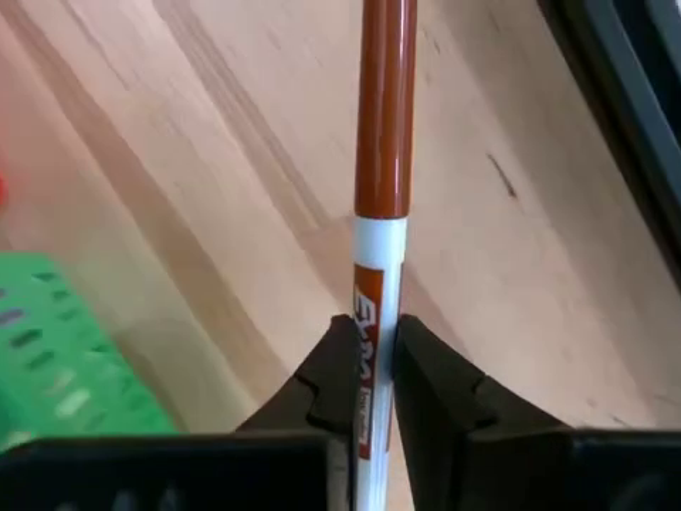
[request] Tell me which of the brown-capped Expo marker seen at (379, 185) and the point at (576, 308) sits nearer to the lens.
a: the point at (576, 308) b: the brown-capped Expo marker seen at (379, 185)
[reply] b
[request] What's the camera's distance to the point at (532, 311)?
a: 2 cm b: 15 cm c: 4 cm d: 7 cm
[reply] b
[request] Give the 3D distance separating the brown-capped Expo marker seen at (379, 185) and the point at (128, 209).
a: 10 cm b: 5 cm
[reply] a
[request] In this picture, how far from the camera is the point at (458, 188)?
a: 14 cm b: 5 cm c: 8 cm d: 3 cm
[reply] a
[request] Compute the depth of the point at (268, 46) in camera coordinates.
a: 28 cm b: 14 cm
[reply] b
